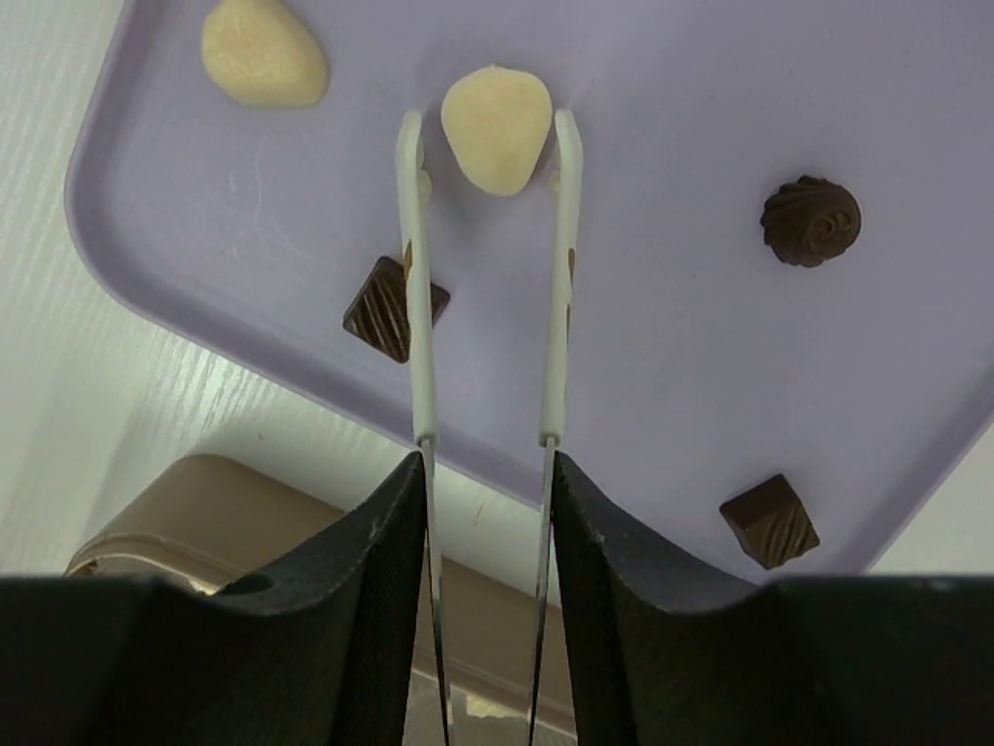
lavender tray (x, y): [668, 358]
